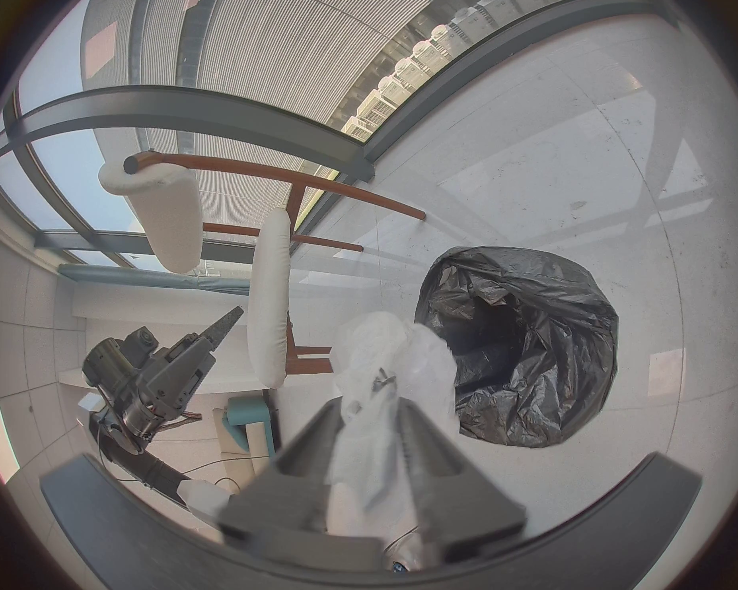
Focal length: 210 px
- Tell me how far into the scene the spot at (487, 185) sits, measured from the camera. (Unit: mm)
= 427
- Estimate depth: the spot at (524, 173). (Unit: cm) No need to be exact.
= 35
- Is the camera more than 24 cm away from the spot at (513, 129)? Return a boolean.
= True
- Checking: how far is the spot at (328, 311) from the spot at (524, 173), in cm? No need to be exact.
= 102
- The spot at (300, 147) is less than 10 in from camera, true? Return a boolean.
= False
